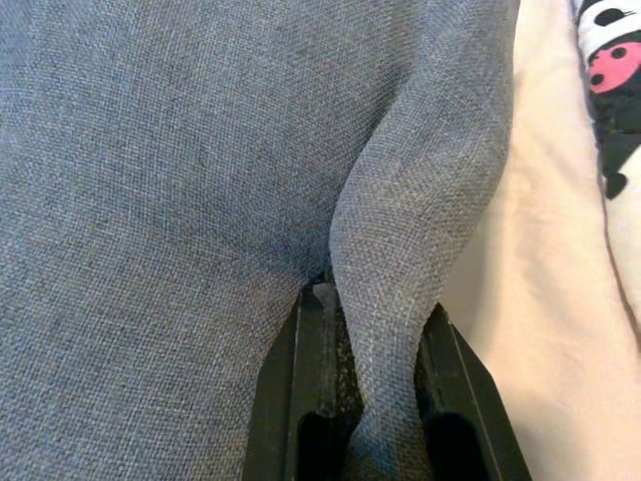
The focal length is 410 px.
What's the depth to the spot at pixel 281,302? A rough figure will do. 10 cm
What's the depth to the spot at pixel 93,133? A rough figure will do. 9 cm
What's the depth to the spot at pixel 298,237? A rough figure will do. 10 cm
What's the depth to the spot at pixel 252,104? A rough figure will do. 10 cm
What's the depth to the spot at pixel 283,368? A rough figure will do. 7 cm
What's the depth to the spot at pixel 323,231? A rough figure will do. 10 cm
